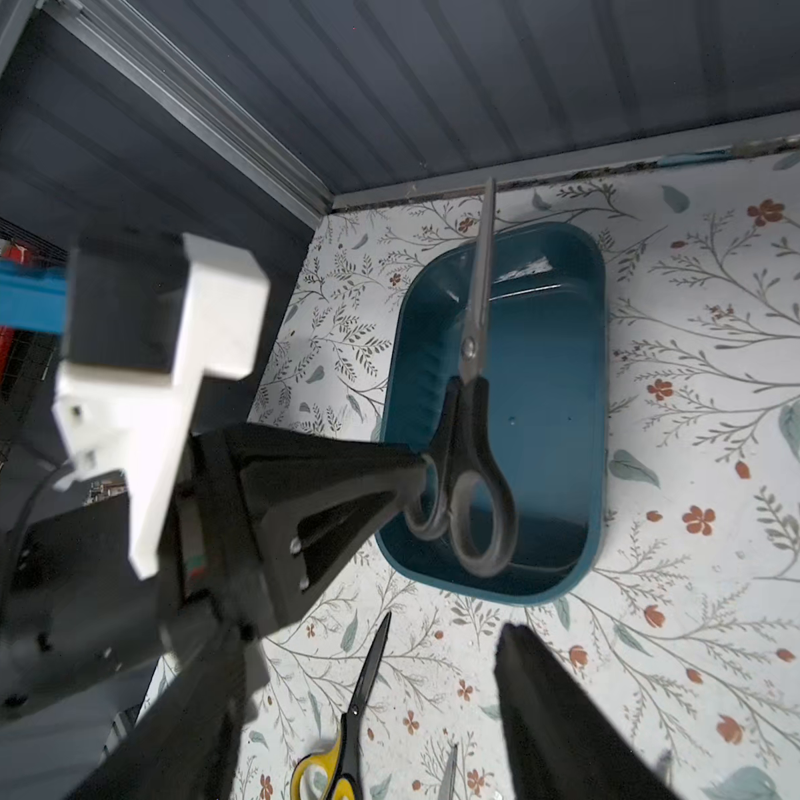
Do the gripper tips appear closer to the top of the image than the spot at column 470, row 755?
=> Yes.
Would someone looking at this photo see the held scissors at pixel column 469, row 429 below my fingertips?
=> No.
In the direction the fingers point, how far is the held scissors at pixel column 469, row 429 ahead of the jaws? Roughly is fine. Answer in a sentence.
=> In the pointing direction, the distance still to close between the jaws and the held scissors at pixel column 469, row 429 is 3 inches.
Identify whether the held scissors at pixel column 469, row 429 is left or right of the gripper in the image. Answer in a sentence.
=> To grasp the held scissors at pixel column 469, row 429, the jaws have to slide right.
